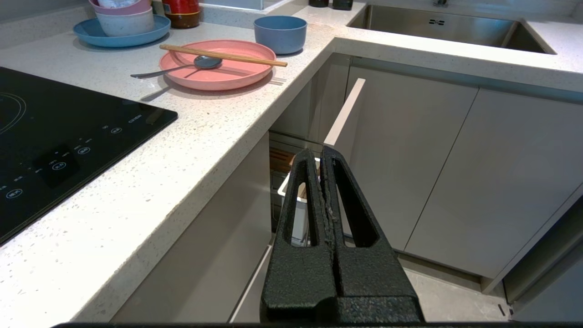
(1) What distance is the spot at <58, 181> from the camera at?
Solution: 29 centimeters, roughly.
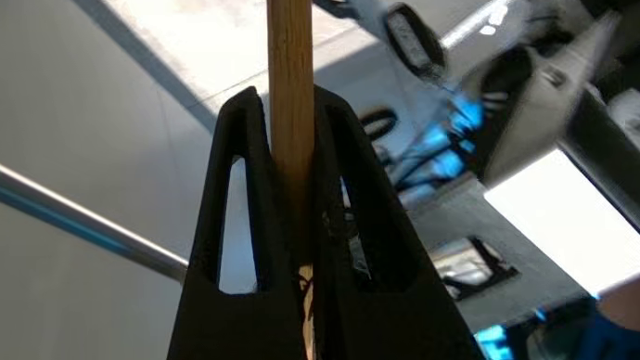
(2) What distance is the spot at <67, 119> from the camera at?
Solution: 61 centimeters, roughly.
